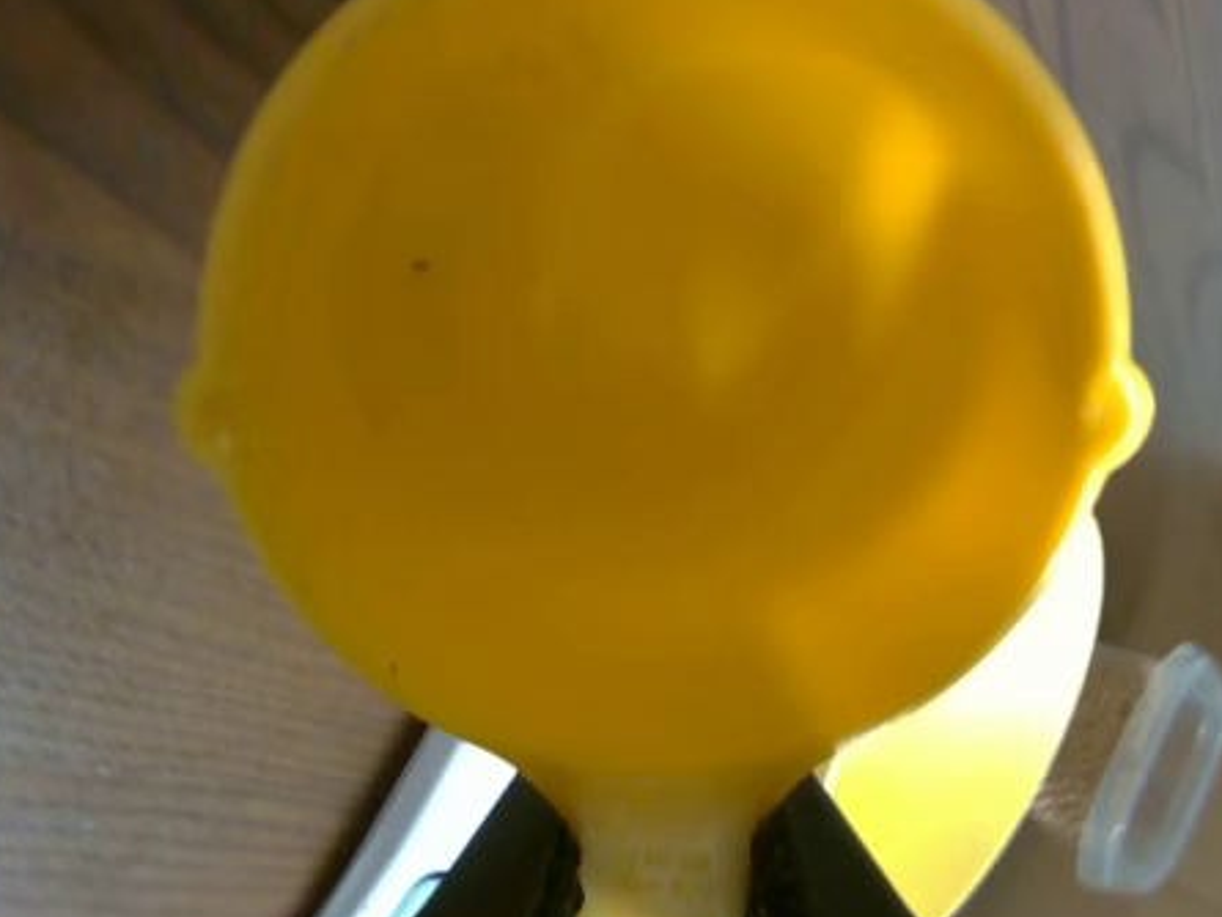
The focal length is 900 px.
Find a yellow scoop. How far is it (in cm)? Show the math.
Position in the image: (668, 402)
Edges: (283, 80), (986, 643)
Span in the image = √((986 - 283)² + (643 - 80)²) = 901 px
Physical span ≈ 8.2 cm
Depth = focal length · physical span / span in the image = 900 · 8.2 / 901 = 8.2 cm
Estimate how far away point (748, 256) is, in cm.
8.4
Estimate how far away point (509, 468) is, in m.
0.085
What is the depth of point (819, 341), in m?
0.086
